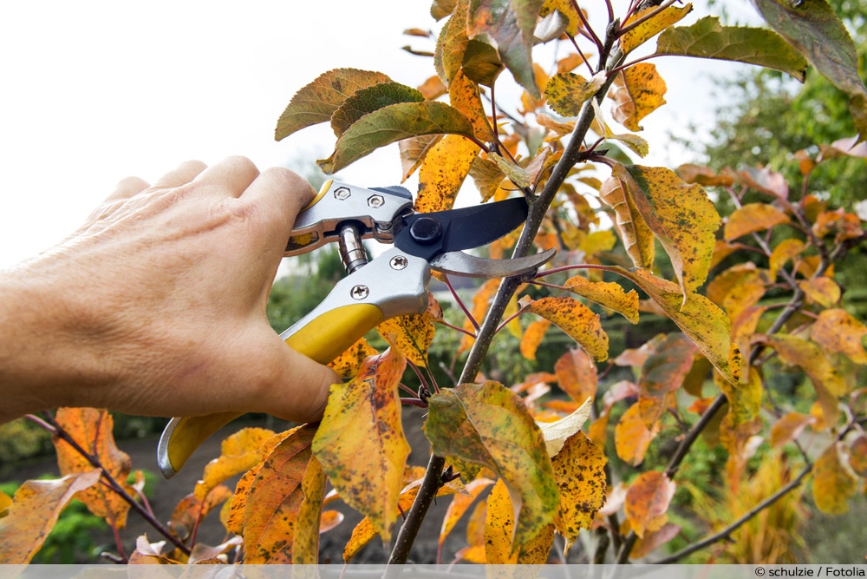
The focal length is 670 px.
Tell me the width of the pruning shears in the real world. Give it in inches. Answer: 2.7 inches
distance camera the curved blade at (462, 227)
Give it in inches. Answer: 12.7 inches
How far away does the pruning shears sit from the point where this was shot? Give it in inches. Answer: 12.1 inches
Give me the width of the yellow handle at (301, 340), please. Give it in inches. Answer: 0.7 inches
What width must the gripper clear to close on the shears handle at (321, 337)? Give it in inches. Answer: 0.9 inches
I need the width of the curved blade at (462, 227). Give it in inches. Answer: 0.8 inches
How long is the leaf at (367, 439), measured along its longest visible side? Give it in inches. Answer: 2.5 inches
